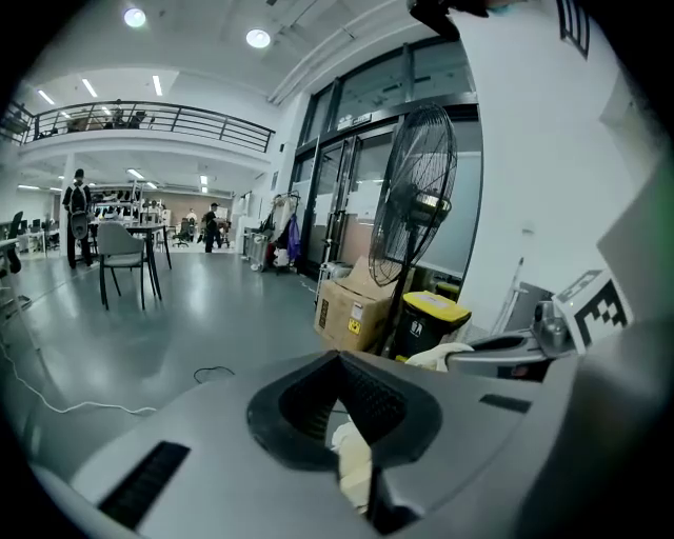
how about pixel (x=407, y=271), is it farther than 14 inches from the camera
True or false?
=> True.
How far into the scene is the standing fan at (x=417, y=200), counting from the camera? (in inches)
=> 22.4 inches.
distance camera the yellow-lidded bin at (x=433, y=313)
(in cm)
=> 85.6 centimetres.
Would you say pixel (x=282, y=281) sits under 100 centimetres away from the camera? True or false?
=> False.
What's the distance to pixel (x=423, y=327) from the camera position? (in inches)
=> 36.6 inches.
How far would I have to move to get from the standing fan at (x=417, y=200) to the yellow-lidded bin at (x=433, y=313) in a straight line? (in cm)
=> 66.2 centimetres.
